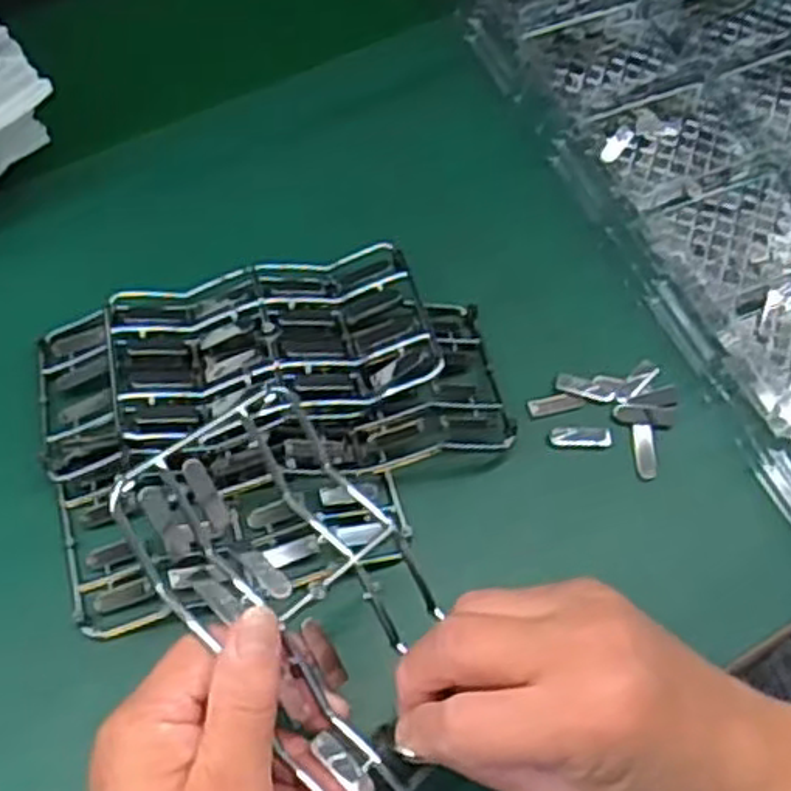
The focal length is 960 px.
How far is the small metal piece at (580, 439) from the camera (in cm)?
47.8
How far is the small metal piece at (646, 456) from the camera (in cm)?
47.7
